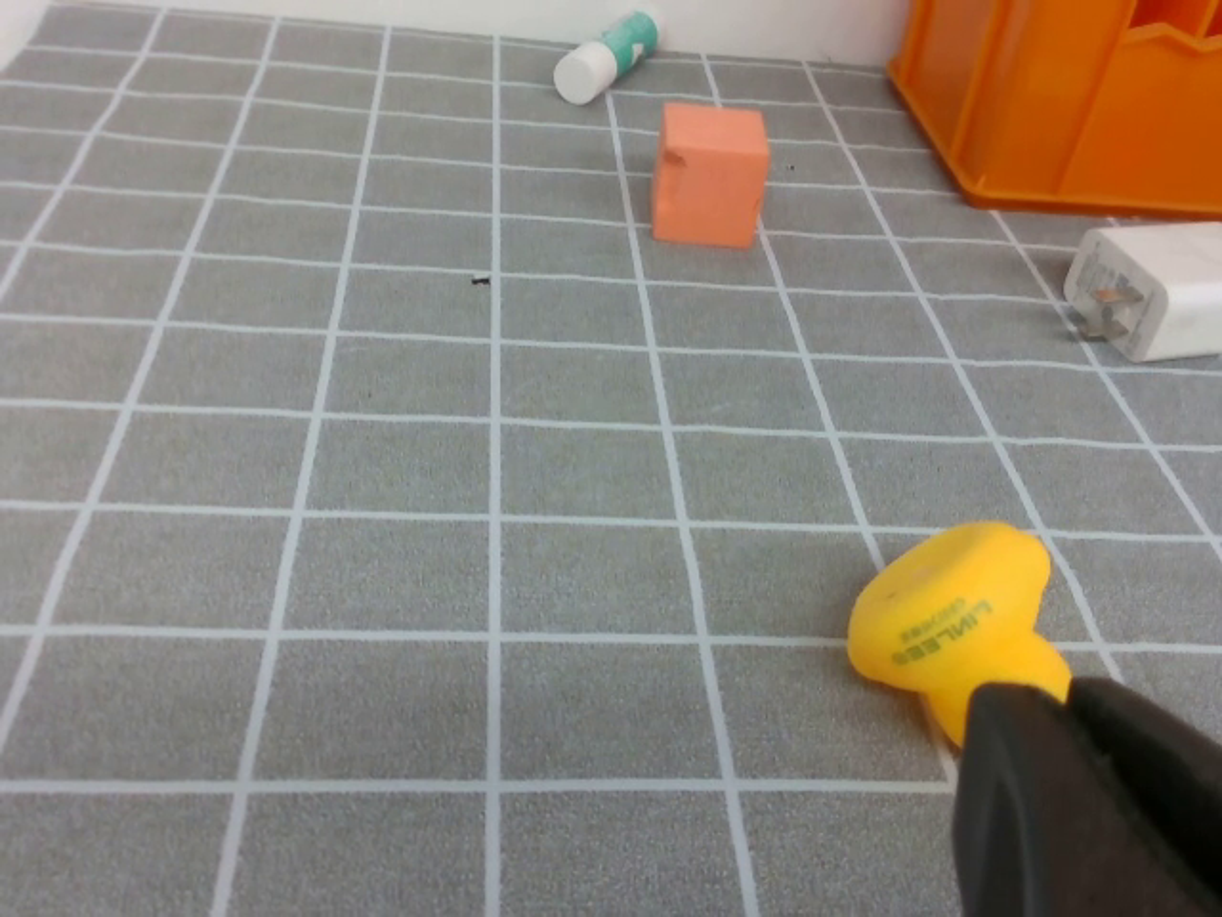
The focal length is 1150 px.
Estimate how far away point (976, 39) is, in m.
0.459
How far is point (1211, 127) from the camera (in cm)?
44.2
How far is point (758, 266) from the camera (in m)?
0.411
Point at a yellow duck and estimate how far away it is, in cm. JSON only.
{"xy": [949, 608], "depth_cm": 23.2}
